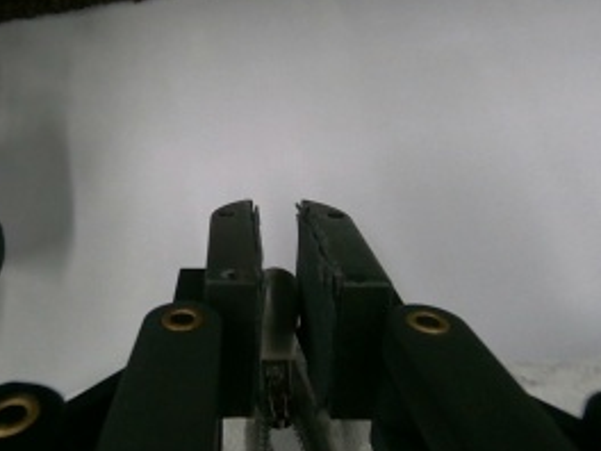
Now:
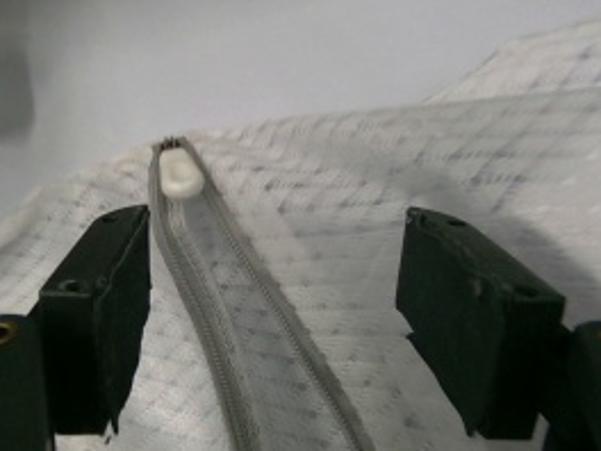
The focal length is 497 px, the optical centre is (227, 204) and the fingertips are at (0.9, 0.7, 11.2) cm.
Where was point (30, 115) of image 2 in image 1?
[68, 228]
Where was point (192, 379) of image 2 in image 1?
out of view
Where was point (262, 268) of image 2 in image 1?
out of view
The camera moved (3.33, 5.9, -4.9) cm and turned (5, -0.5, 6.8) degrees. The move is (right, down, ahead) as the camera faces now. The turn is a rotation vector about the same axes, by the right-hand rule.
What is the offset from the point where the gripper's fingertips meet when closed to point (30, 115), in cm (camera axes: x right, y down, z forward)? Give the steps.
Same point in image 1: (68, 228)
Lens distortion: small
Corrected for the turn = (68, 228) rotated by (-5, 0.5, -6.8) degrees = (78, 290)
Parallax in y = 290 - 115 = 175 px
Pixels from centre = 290 - 204 = 86 px
Depth = (focal length * move down - pixels from centre * move ahead) / parallax = (497 * 5.9 - 86 * (-4.9)) / 175 = (2932.3 - (-421.4)) / 175 = 3353.7 / 175 = 19.2 cm
Right of the camera = (x - centre x) * depth / focal length = (30 - 227) * 19.2 / 497 = -7.6 cm
Down from the camera = (y - centre y) * depth / focal length = (115 - 204) * 19.2 / 497 = -3.4 cm
Offset = (right, down, depth) - fingertips = (-7.6, -3.4, 19.2) - (0.9, 0.7, 11.2) = (-8.5, -4.1, 8.0) cm
Between the fingers? no
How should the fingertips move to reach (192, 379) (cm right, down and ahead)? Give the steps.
Same point in image 1: out of view, so can't triangulate
Depth by eye ~ 11.2 cm
Right of the camera = (x - centre x) * depth / focal length = (192 - 227) * 11.2 / 497 = -0.8 cm
Down from the camera = (y - centre y) * depth / focal length = (379 - 204) * 11.2 / 497 = 3.9 cm
Offset = (right, down, depth) - fingertips = (-0.8, 3.9, 11.2) - (0.9, 0.7, 11.2) = (-1.7, 3.2, 0.0) cm
Between the fingers? no
